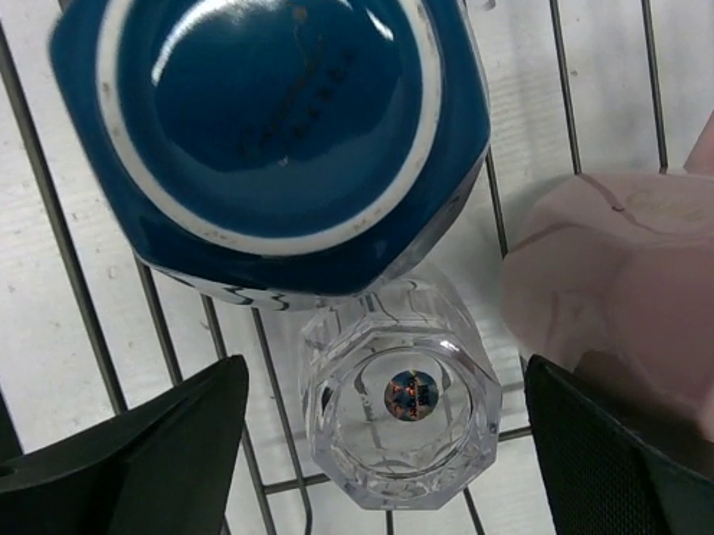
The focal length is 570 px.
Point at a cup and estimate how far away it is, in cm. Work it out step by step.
Pixel: (275, 95)
Edge pixels: (74, 122), (488, 122)
Size in the image = 488 - 74 = 414 px
Actual size ≈ 6.0 cm
Distance from the camera = focal length * actual size / size in the image = 570 * 6.0 / 414 = 8.3 cm
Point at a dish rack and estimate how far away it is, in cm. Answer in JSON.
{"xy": [563, 45], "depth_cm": 21.2}
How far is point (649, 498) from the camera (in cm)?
7.6
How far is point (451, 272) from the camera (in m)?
0.226
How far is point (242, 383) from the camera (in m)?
0.147
